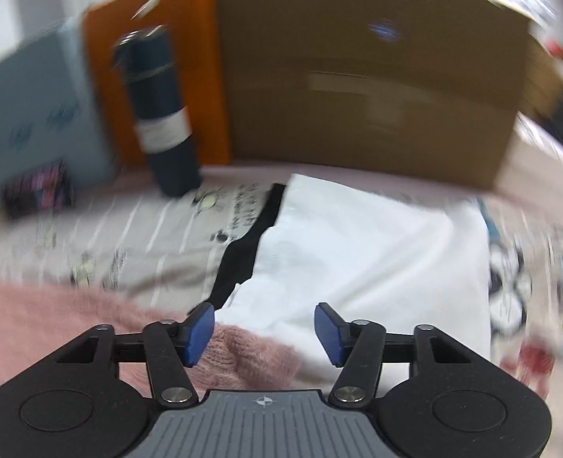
If I'm looking through this camera, how far away is the surface at <219, 53>? A rough figure will do.
=> Approximately 33 cm.
Give me the direct distance from the surface at <219, 53> to the surface at <315, 117>. A rough figure will do.
=> Approximately 15 cm.
Quick one: depth of the surface at <226, 98>? A rough figure will do.
=> Approximately 37 cm.
